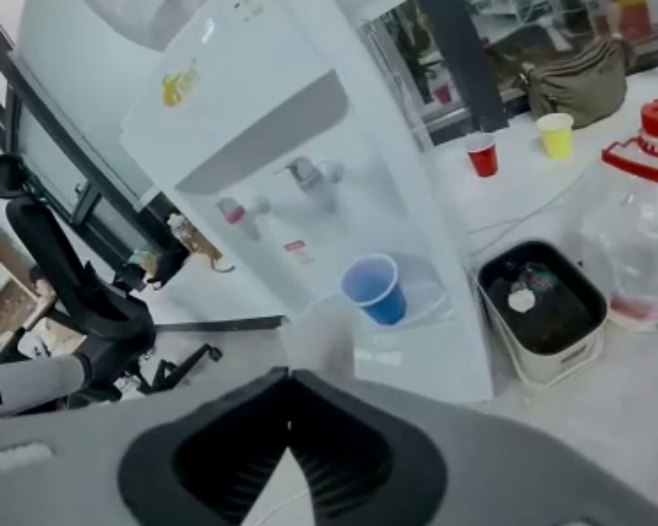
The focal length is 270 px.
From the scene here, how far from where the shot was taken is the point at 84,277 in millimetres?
735

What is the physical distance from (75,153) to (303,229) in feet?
5.288

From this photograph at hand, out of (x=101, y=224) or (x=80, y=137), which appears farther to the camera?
(x=101, y=224)

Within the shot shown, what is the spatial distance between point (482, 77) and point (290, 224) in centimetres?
63.5

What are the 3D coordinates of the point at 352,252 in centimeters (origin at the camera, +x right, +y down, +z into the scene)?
(3.2, -1.4, 35.9)

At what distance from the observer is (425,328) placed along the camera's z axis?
39.4 centimetres

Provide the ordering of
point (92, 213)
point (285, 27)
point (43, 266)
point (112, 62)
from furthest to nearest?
point (92, 213)
point (112, 62)
point (43, 266)
point (285, 27)

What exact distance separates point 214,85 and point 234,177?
12.5cm

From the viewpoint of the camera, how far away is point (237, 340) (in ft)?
4.205

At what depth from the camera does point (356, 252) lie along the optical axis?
35.8cm

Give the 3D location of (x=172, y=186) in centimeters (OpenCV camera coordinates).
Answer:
(-20.2, -9.8, 30.0)

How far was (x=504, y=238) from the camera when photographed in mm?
606

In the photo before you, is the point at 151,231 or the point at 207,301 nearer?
the point at 207,301

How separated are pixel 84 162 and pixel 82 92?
0.405 metres

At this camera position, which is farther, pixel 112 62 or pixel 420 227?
pixel 112 62

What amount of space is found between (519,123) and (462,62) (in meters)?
0.220

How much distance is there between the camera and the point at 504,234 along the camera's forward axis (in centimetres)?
60.1

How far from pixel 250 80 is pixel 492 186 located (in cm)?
56.4

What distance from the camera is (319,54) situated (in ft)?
0.548

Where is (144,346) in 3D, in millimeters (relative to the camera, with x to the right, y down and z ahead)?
(-701, 340, 870)

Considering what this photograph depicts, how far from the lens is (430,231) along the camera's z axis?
272 millimetres

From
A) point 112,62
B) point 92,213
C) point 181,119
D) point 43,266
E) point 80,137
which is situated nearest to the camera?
point 181,119

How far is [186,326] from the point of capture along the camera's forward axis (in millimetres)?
1541
